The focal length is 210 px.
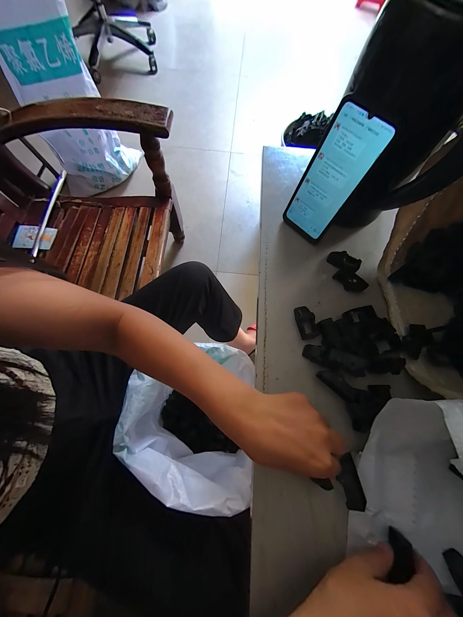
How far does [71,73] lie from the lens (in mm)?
798

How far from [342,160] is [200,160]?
1198mm

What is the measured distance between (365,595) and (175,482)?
0.273 meters

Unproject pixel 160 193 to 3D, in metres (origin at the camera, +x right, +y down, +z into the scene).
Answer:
(-0.242, -0.395, 0.734)

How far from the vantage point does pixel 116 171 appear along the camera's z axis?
106.6 centimetres

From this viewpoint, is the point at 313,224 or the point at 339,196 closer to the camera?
the point at 339,196

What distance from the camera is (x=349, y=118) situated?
25.1 cm

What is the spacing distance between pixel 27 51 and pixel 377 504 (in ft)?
5.063

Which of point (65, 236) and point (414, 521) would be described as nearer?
point (414, 521)

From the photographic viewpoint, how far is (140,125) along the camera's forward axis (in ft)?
1.734

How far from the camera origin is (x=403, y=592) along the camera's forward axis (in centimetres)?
18.2

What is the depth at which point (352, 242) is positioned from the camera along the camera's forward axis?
374mm

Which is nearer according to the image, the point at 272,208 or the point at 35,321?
the point at 35,321

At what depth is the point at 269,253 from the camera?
36.0 cm

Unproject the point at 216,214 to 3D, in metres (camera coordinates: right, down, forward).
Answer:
(-0.076, -0.481, 1.096)

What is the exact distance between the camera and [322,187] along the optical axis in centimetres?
31.2

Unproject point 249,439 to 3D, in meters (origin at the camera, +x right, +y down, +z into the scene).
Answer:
(0.016, 0.122, 0.199)

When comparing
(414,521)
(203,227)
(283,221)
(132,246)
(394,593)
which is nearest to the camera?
(394,593)

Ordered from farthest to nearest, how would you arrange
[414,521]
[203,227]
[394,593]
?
[203,227] → [414,521] → [394,593]

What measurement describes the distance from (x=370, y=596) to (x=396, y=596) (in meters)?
0.021

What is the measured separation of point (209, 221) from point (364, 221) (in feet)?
2.734

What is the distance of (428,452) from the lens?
0.256 m

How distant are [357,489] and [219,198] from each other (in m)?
1.208
